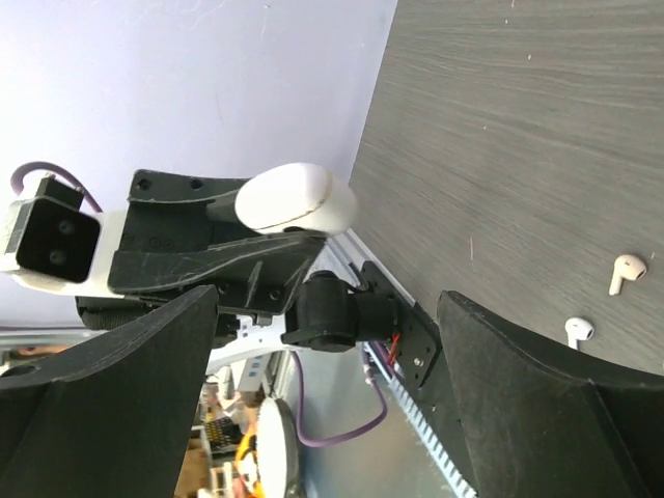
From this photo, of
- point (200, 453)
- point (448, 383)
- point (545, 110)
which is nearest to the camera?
point (545, 110)

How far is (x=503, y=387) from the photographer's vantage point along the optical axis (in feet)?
0.298

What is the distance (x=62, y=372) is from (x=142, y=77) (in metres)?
0.618

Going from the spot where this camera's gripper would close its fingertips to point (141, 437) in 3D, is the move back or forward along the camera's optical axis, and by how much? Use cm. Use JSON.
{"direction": "back", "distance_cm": 5.8}

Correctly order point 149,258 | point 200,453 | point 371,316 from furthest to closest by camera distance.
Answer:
point 200,453 → point 371,316 → point 149,258

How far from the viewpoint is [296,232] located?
0.184m

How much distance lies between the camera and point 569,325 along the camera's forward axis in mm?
306

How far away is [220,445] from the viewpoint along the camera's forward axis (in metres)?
3.436

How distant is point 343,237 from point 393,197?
156 millimetres

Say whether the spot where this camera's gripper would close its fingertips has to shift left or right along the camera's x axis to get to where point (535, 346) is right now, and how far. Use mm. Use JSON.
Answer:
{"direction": "right", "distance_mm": 47}

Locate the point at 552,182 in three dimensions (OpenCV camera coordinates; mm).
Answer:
(184, -56, 339)

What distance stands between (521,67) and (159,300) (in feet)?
1.204

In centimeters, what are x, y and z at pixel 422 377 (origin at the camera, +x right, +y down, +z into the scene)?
(10.3, 14.8, 46.7)

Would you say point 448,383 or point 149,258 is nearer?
point 149,258

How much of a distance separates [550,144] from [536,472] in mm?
330

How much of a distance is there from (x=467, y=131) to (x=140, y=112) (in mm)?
467

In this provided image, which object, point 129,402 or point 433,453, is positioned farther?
point 433,453

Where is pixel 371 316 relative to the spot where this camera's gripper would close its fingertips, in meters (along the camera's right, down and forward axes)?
(0.049, 0.065, 0.346)

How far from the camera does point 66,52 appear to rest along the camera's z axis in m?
0.534

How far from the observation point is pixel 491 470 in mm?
98

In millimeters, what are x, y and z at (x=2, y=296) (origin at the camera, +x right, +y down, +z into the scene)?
(-543, 78, 660)

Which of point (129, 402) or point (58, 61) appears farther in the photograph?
point (58, 61)

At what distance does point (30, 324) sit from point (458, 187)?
0.735 m

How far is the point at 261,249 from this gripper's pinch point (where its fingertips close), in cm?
5.6

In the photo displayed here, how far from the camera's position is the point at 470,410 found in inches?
4.45

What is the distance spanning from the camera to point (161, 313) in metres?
0.111

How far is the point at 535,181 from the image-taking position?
1.160 ft
